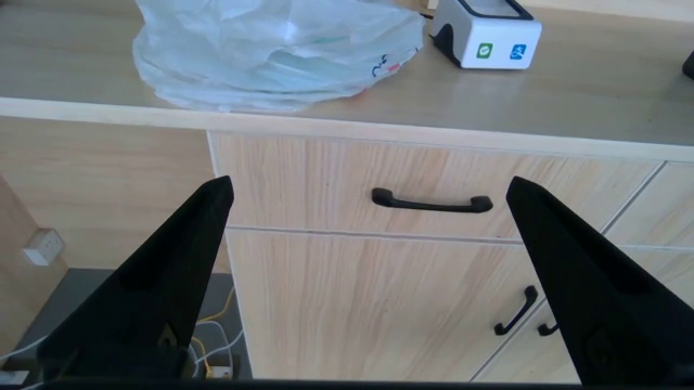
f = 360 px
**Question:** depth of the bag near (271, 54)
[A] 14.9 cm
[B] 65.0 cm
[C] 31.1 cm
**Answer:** [C] 31.1 cm

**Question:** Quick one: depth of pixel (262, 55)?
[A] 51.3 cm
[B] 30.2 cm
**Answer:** [B] 30.2 cm

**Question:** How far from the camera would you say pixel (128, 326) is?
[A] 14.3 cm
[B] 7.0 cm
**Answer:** [B] 7.0 cm

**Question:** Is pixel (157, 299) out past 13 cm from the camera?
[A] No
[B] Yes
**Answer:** [A] No

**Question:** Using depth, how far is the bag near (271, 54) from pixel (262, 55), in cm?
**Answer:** 1.1 cm.

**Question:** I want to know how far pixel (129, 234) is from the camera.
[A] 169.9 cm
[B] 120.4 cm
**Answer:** [B] 120.4 cm

